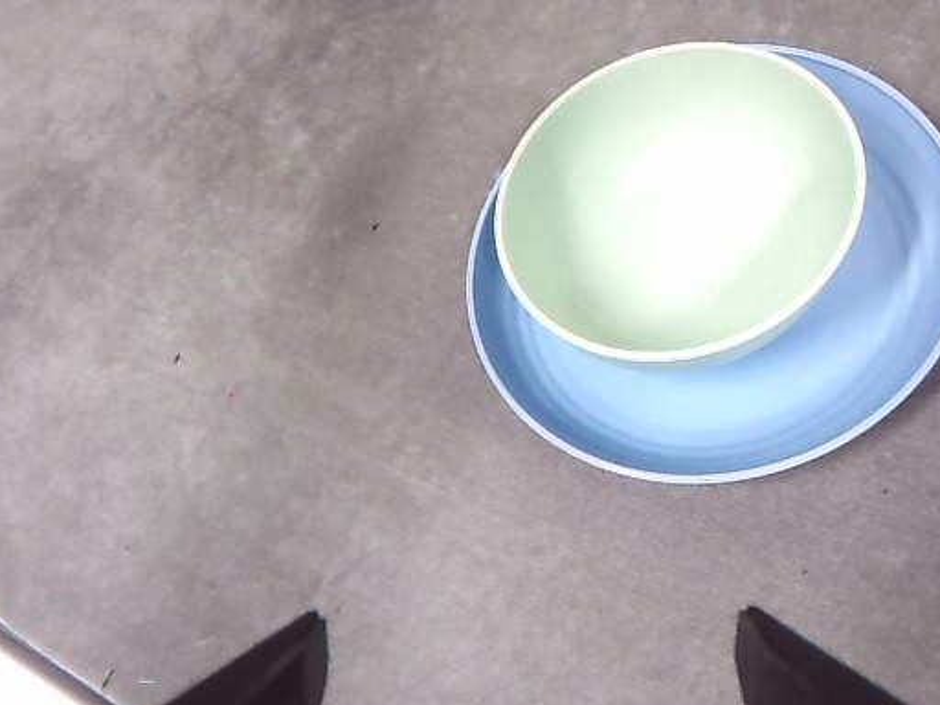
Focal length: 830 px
What translation of the gripper, in its own frame, lands the fingertips on the bowl at x=682, y=191? [centimeters]
right by 7.0, then up by 4.0, then forward by 28.9
